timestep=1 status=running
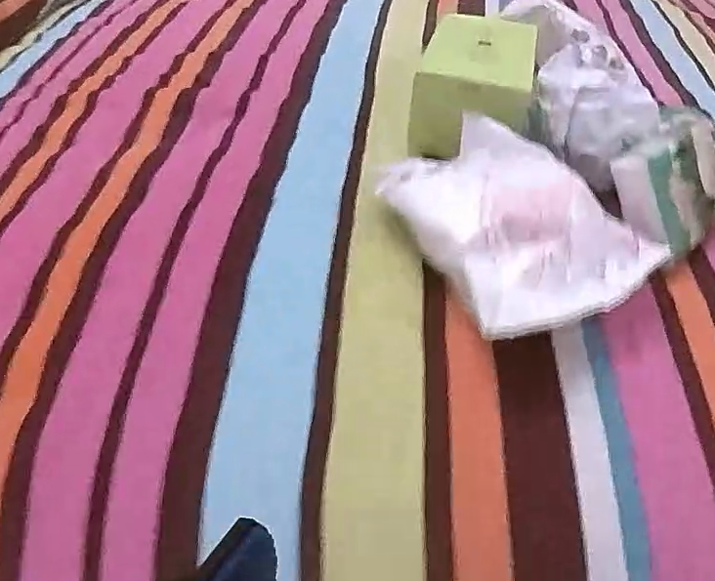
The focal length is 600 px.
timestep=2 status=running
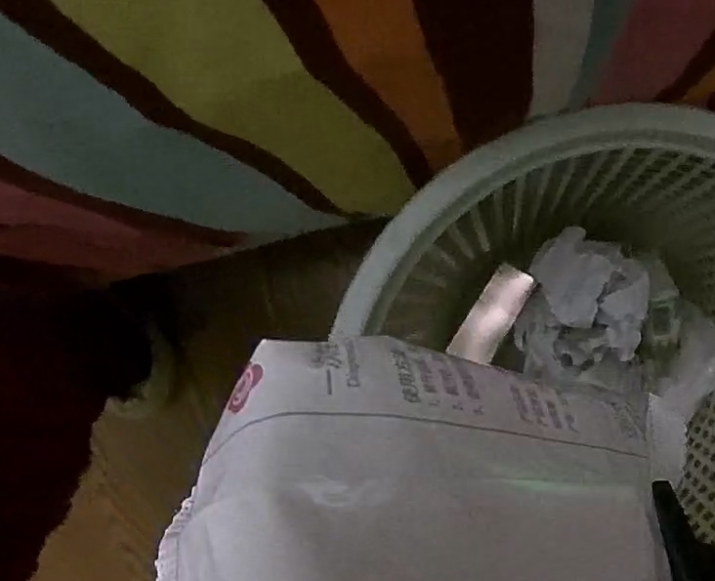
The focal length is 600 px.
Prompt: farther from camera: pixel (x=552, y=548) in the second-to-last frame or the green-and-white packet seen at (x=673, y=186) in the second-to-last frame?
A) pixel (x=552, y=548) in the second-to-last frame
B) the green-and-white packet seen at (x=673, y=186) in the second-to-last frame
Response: B

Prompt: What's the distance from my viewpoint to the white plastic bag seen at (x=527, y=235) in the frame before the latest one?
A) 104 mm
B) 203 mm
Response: B

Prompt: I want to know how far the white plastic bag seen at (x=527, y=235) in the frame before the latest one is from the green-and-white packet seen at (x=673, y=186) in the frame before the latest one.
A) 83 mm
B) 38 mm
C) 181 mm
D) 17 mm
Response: A

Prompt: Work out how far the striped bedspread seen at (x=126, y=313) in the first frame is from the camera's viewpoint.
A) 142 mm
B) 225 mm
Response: B

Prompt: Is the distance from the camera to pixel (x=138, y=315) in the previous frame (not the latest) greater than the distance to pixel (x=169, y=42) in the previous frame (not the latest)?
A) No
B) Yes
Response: A

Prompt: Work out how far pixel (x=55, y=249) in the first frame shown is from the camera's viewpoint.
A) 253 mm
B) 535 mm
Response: A

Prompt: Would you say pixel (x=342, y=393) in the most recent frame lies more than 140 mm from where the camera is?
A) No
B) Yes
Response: A

